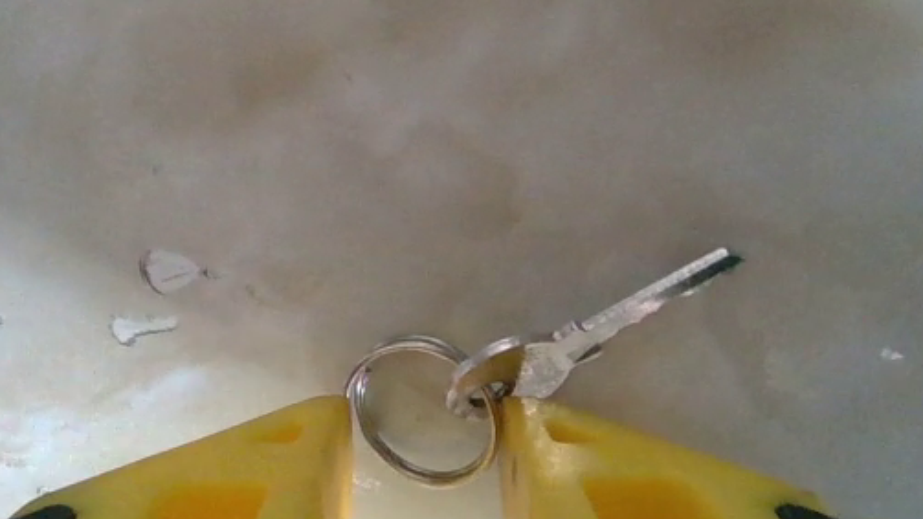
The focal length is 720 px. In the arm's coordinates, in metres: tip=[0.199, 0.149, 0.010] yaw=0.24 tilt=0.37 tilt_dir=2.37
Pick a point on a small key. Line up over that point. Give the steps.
Small key: at (525, 365)
Going straight down, the gripper lands at: (434, 415)
Gap right in the image ≈ 0.012 m
Gap up in the image ≈ 0.008 m
Image right, in the arm's axes = (cos(yaw), sin(yaw)) = (cos(0.24), sin(0.24)) = (0.971, 0.238)
Image up, in the arm's axes = (-sin(yaw), cos(yaw)) = (-0.238, 0.971)
Move = gap right × image right + gap up × image up = 0.012 × (0.971, 0.238) + 0.008 × (-0.238, 0.971) = (0.010, 0.011) m
Target = tip + move = (0.199, 0.149) + (0.010, 0.011) = (0.209, 0.160) m
Length of the move = √(0.010² + 0.011²) = 0.015 m
Lined up before moving (within 0.02 m)? 0.015 < 0.02, so yes
